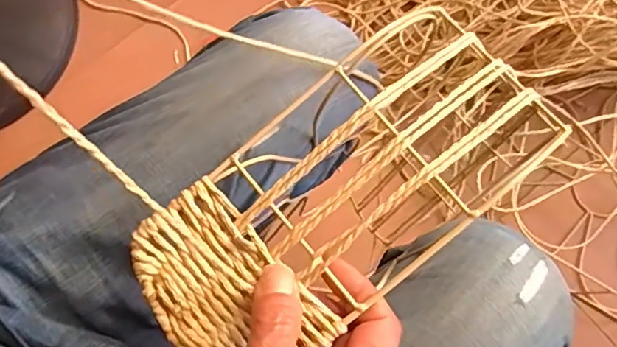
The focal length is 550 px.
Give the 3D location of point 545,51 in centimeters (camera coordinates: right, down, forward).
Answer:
(32.1, -16.5, 74.5)

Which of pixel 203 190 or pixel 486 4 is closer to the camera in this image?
pixel 203 190

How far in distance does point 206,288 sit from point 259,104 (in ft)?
0.409

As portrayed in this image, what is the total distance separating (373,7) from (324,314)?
0.642 meters

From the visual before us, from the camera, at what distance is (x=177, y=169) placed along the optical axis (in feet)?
1.198

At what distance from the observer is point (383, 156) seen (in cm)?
30.7

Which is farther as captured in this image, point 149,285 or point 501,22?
point 501,22

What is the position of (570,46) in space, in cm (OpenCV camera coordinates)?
(33.9, -16.5, 71.0)

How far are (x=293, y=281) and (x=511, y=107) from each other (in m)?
0.165

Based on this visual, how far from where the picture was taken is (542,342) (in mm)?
335

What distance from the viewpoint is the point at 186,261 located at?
12.80 inches

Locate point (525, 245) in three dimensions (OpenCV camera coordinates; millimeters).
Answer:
(141, 46, 363)

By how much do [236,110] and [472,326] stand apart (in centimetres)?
19.9

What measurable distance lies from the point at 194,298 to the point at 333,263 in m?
0.082

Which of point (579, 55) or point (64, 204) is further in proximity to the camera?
point (579, 55)

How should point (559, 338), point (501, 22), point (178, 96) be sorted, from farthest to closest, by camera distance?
point (501, 22) > point (178, 96) > point (559, 338)

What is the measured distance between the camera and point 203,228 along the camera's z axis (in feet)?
1.066

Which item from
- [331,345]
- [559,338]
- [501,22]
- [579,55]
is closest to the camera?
[331,345]

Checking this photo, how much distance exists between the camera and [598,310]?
787mm

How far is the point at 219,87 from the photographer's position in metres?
0.376

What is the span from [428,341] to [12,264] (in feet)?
0.870

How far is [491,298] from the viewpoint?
334mm

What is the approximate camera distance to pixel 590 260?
0.783m
